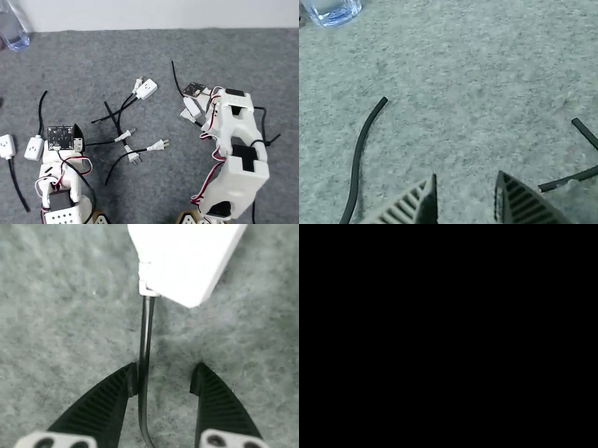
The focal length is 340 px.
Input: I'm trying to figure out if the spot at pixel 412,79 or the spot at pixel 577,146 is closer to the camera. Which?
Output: the spot at pixel 577,146
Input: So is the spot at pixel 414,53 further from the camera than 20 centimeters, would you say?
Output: yes
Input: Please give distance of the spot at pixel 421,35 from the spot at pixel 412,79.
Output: 7.0 centimeters
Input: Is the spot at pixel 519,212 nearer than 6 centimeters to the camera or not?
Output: no
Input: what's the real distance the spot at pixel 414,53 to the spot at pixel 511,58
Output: 10.0 centimeters
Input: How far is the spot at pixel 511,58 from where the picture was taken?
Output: 30.6 centimeters
